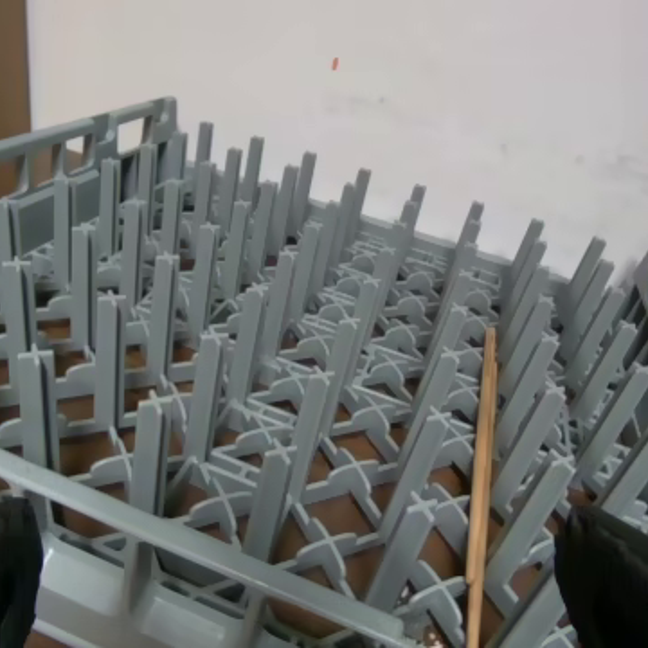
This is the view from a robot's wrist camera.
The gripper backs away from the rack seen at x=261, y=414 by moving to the right.
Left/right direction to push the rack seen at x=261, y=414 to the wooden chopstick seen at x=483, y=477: right.
